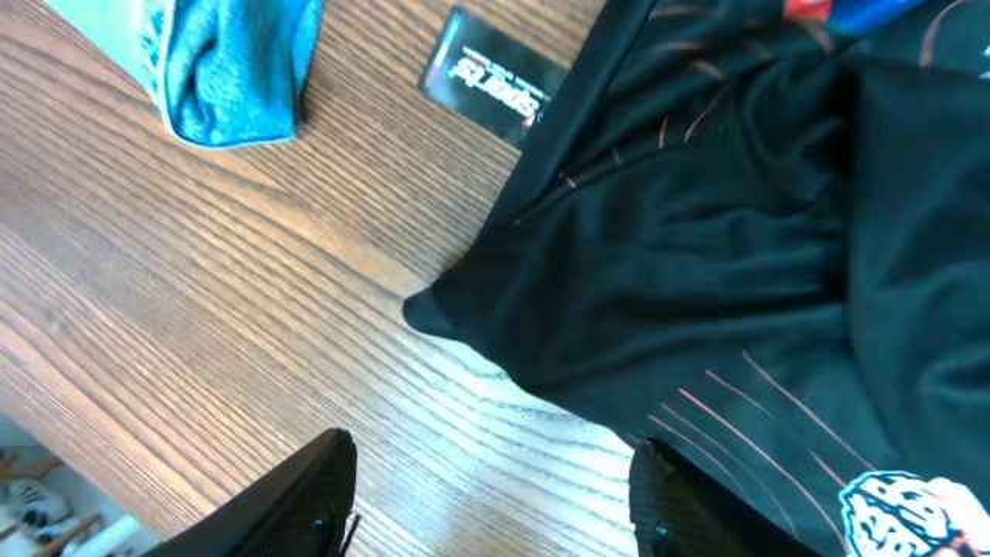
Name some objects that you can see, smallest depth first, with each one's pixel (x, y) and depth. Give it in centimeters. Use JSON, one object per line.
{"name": "black cloth", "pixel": [741, 237], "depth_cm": 15.6}
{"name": "light blue cloth", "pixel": [218, 73], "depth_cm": 16.7}
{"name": "black card", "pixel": [477, 71], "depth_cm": 17.0}

